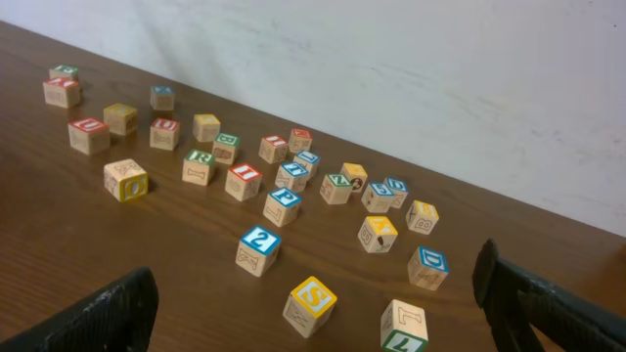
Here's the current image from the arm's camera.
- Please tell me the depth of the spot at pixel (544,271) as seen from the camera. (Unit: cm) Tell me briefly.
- It's roughly 44.0 centimetres from the lens.
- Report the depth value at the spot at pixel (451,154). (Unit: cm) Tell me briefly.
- 59.3 centimetres from the camera.
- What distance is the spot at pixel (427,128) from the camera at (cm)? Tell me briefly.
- 57.9 centimetres from the camera.
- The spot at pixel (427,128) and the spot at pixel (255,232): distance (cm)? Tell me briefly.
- Roughly 41.0 centimetres in a straight line.
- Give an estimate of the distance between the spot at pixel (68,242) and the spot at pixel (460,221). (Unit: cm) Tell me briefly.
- Somewhere around 49.1 centimetres.
